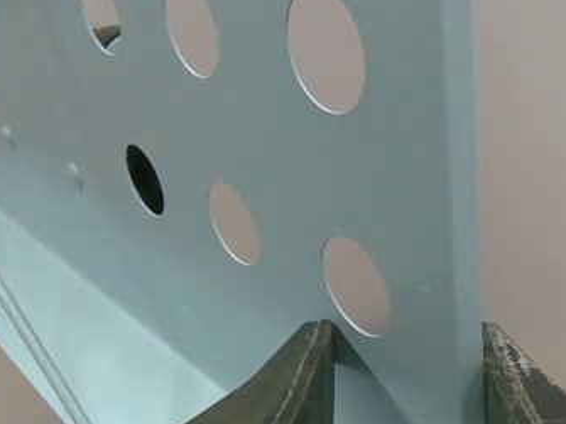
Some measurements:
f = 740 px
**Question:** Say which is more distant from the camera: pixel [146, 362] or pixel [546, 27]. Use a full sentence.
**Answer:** Seen from the camera, of pixel [146, 362] and pixel [546, 27] the further one is pixel [546, 27].

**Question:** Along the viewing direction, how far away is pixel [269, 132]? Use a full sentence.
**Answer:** From where the picture was taken, pixel [269, 132] is about 14.9 centimeters away.

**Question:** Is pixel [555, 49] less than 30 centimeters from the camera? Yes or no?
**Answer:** no

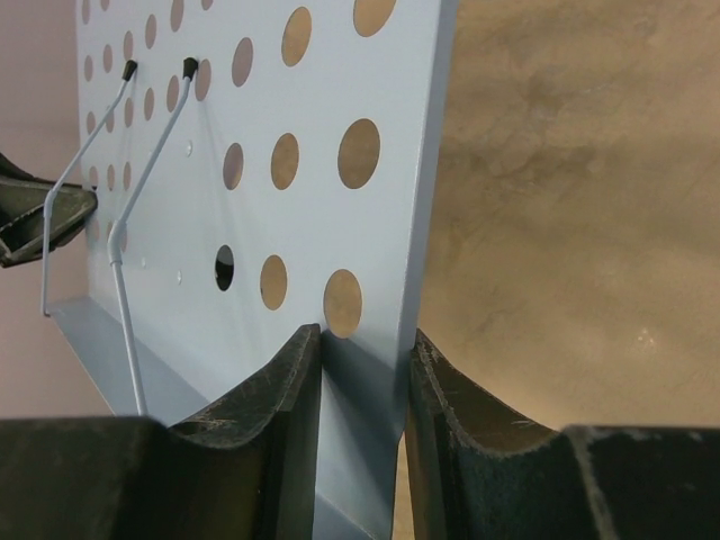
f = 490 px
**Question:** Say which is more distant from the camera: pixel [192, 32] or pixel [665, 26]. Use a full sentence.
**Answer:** Seen from the camera, of pixel [192, 32] and pixel [665, 26] the further one is pixel [665, 26].

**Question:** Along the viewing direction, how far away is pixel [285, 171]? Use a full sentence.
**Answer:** From where the picture was taken, pixel [285, 171] is about 16.4 centimeters away.

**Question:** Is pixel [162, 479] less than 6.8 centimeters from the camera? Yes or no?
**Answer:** yes

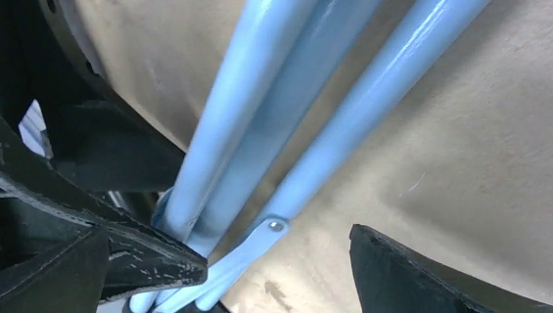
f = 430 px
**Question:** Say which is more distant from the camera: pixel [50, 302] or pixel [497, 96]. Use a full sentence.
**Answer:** Seen from the camera, of pixel [50, 302] and pixel [497, 96] the further one is pixel [497, 96].

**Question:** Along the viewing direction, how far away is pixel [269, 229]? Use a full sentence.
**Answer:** From where the picture was taken, pixel [269, 229] is about 17.5 centimeters away.

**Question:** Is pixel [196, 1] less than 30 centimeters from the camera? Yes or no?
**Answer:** yes

